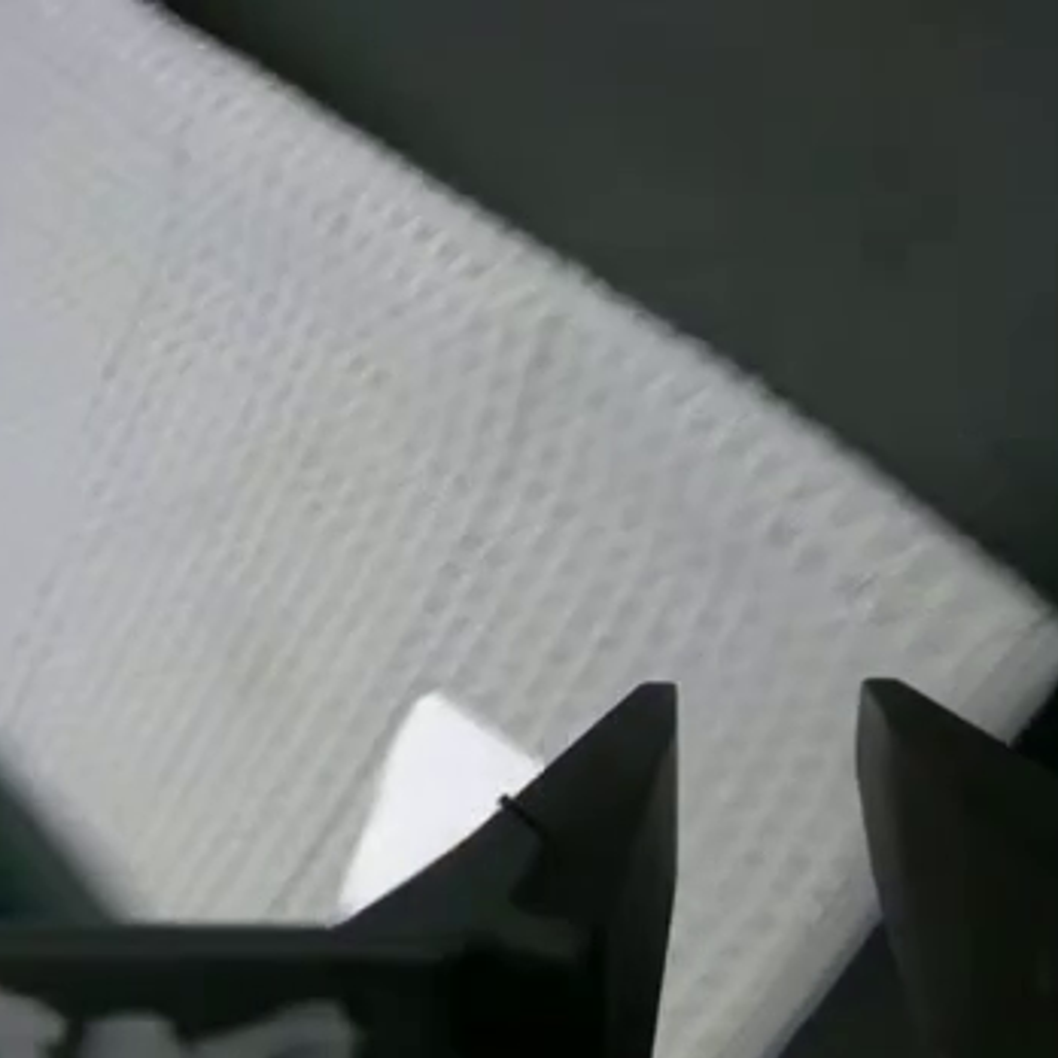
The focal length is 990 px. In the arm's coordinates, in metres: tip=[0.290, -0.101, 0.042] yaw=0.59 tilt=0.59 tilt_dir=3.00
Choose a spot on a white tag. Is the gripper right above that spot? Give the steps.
White tag: pixel (424, 798)
Going straight down, the gripper lands at: (879, 676)
Error right in the picture ≈ -0.088 m
Error up in the picture ≈ -0.028 m
Picture right, in the arm's axes = (cos(yaw), sin(yaw)) = (cos(0.59), sin(0.59)) = (0.831, 0.556)
Picture up, in the arm's axes = (-sin(yaw), cos(yaw)) = (-0.556, 0.831)
Move = error right × picture right + error up × picture up = -0.088 × (0.831, 0.556) + (-0.028) × (-0.556, 0.831) = (-0.058, -0.072) m
New position = tip + move = (0.290, -0.101) + (-0.058, -0.072) = (0.232, -0.173) m
Distance to move = √((-0.058)² + (-0.072)²) = 0.092 m
Lined up (within 0.02 m)? 0.092 ≥ 0.02, so no
